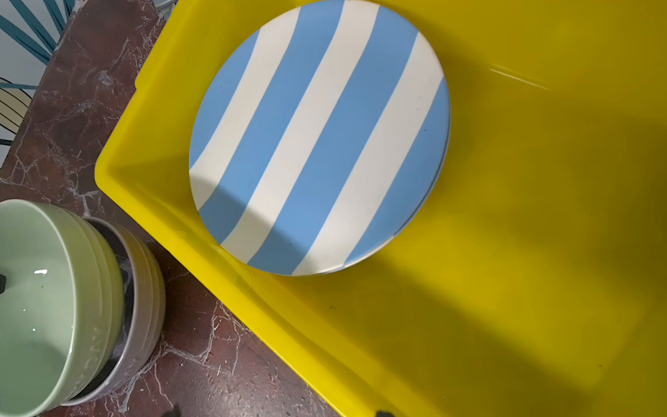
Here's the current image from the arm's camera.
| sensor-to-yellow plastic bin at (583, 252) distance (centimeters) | 24.3 |
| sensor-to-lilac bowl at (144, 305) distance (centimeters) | 25.8 |
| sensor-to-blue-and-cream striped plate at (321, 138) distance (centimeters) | 26.1 |
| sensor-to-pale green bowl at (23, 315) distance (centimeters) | 26.4 |
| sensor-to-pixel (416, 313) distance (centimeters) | 25.5 |
